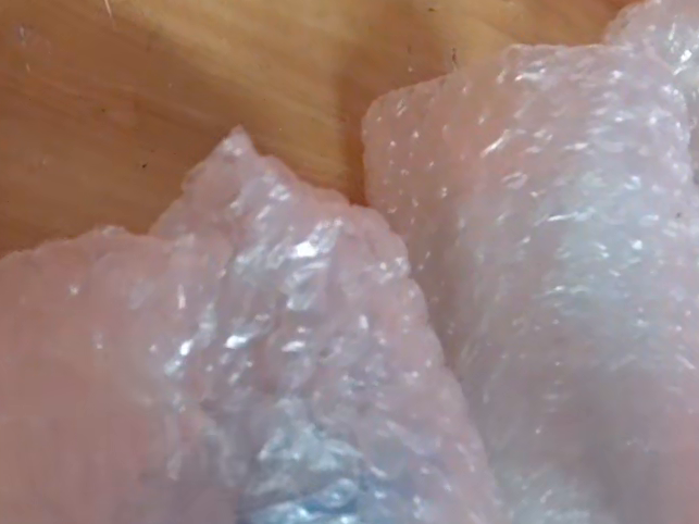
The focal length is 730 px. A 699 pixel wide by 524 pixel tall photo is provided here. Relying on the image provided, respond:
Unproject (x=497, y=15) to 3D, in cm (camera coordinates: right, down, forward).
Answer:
(5.7, -9.7, 35.8)

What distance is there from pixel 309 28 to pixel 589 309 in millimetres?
130

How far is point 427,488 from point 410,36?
0.209 metres

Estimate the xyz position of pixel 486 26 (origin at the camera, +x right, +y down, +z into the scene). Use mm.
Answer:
(52, -92, 352)

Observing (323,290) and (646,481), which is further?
(646,481)

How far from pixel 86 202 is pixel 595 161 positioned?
0.471 ft

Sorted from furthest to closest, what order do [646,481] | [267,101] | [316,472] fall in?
[267,101], [646,481], [316,472]

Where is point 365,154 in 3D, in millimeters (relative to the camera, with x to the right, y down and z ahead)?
(3, -34, 273)

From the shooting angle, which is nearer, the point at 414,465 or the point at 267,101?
the point at 414,465

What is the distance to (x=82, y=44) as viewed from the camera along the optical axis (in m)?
0.207

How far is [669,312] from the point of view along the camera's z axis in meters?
0.234

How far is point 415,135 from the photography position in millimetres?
251

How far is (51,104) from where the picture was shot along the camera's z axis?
0.644 ft

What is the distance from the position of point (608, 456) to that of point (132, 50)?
0.171 metres

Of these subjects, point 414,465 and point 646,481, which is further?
point 646,481

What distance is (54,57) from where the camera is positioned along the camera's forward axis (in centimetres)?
20.0

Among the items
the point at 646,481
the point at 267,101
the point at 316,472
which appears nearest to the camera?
the point at 316,472

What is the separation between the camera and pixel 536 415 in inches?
8.56

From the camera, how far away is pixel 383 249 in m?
0.155

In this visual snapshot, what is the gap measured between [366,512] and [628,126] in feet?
0.490

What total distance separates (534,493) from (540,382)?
0.028 metres

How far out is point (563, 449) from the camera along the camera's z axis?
21.4 centimetres

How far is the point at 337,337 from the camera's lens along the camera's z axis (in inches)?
5.57
